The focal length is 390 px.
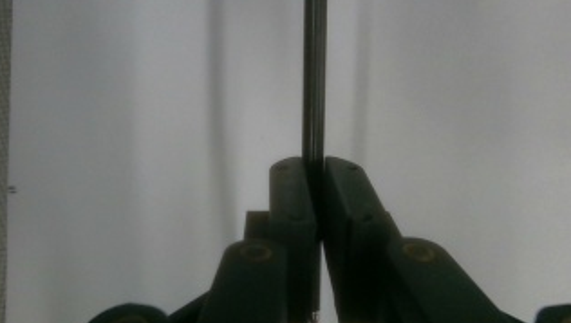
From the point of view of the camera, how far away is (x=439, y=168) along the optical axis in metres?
0.194

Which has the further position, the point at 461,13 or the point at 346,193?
the point at 461,13

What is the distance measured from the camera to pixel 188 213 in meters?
0.172

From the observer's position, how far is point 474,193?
19.8cm

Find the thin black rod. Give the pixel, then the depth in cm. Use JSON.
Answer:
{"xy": [313, 46], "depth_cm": 8.9}

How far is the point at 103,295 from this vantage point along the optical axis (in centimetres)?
16.7

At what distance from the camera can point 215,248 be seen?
0.573 ft

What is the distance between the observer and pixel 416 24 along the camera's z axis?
187mm

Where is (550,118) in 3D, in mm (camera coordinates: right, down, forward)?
(137, -22, 205)

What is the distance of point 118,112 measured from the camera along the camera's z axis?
164mm

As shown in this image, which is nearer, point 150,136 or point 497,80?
point 150,136

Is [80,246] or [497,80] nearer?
[80,246]

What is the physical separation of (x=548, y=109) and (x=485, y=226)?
0.227 ft

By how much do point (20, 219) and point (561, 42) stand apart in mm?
269

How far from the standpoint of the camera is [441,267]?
64mm

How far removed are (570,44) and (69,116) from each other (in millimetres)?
244

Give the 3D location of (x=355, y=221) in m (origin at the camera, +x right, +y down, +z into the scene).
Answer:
(0.013, 0.011, 0.074)
